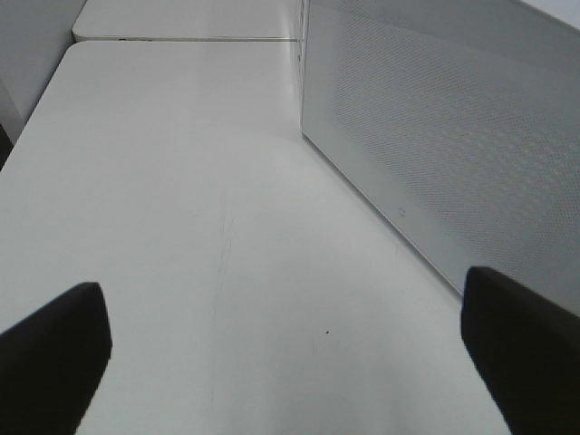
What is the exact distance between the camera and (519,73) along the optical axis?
27.4 centimetres

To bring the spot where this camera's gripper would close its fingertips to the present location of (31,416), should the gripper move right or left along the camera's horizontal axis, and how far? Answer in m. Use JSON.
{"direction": "left", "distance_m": 0.050}

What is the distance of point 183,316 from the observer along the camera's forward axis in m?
0.394

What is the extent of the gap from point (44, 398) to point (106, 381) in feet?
0.984

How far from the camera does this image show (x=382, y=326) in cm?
39.2

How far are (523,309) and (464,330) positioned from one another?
0.031m

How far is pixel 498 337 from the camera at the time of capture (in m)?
0.105

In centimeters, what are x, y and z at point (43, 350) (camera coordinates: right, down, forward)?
(-5.0, 3.1, 9.1)

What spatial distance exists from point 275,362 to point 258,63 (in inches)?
17.63

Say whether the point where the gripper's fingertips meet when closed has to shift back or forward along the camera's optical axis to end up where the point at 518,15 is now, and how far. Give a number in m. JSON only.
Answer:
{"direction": "forward", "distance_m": 0.140}

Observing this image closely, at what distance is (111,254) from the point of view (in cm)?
43.7

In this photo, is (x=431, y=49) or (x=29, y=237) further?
(x=29, y=237)

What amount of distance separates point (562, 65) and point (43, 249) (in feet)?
1.477

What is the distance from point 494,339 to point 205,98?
552mm

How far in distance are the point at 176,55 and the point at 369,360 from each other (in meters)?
0.518

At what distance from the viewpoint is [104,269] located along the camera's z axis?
0.425 metres

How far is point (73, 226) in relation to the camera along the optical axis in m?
0.458

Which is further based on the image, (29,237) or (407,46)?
(29,237)

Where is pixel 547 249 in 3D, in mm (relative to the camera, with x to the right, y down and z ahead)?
(175, 35, 304)

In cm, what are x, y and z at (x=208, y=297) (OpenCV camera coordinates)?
(-7.2, 9.1, 40.7)

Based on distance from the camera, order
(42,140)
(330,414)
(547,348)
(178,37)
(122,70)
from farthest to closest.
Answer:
1. (178,37)
2. (122,70)
3. (42,140)
4. (330,414)
5. (547,348)

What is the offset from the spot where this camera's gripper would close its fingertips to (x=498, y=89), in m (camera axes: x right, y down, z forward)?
(0.136, -0.102, 0.170)

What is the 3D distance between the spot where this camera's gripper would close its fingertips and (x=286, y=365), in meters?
0.268

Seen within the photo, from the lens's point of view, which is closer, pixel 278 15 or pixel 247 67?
pixel 247 67

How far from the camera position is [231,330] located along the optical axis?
0.387m

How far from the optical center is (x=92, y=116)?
577 millimetres

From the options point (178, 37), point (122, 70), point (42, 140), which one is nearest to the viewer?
point (42, 140)
